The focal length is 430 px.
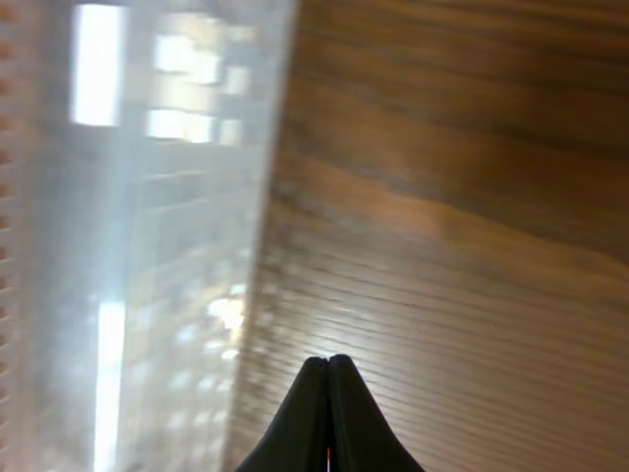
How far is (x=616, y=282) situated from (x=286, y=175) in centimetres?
12.1

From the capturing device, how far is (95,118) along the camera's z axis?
17.5 cm

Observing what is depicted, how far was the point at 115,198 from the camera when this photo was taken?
0.180m

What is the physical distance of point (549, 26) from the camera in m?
0.132

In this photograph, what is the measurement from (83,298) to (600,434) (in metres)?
0.217

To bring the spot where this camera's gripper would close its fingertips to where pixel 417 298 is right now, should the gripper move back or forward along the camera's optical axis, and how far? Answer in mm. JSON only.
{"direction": "forward", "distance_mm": 63}

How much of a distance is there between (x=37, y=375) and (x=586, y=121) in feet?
0.846

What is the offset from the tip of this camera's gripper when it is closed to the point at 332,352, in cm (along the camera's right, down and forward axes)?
(0.6, 1.2, 7.5)

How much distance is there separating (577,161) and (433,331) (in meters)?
0.076

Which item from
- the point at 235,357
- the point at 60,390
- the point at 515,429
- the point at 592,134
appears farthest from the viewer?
the point at 60,390

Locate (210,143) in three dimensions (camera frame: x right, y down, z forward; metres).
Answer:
(-0.040, -0.036, 0.165)

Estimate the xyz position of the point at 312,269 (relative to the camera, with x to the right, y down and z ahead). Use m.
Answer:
(-0.001, 0.013, 0.166)

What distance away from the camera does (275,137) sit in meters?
0.159

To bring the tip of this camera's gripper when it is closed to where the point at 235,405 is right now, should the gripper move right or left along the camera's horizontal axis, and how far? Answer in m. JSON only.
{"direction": "left", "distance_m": 0.036}

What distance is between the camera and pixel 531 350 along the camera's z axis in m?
0.151

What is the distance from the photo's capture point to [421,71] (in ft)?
0.470

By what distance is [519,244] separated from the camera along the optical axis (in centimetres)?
14.6

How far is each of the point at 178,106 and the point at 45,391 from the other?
0.156 m

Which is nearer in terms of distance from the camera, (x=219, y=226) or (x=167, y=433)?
(x=219, y=226)

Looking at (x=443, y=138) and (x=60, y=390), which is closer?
(x=443, y=138)

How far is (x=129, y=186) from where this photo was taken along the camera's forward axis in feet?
0.581

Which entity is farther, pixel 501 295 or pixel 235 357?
pixel 235 357

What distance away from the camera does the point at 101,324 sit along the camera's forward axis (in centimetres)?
19.3

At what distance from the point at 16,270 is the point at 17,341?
38mm

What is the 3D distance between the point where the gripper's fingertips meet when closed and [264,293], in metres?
0.081

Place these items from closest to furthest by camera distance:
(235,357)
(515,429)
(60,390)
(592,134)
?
1. (592,134)
2. (515,429)
3. (235,357)
4. (60,390)

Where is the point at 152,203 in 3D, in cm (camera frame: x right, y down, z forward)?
(-6.7, -1.3, 17.6)
